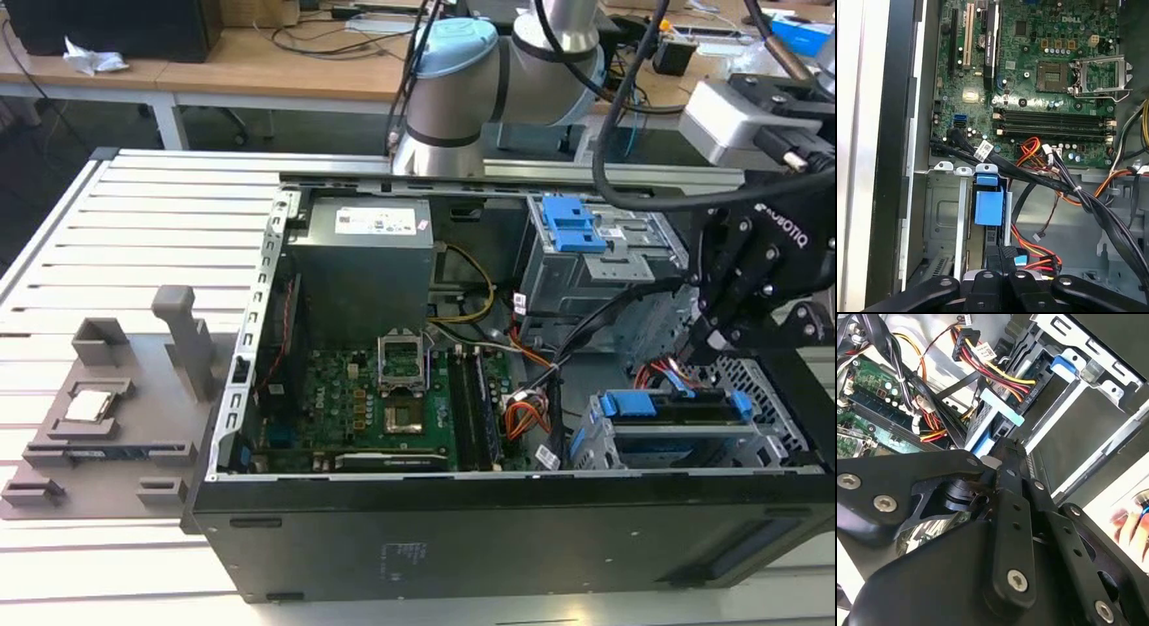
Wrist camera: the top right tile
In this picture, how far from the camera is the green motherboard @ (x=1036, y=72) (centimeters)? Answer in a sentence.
It's roughly 35.4 cm from the lens.
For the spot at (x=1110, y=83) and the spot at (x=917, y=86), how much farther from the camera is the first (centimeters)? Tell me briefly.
Approximately 15.8 cm.
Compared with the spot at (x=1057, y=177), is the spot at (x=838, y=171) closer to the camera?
nope
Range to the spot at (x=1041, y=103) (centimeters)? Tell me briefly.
Around 35.2 cm.
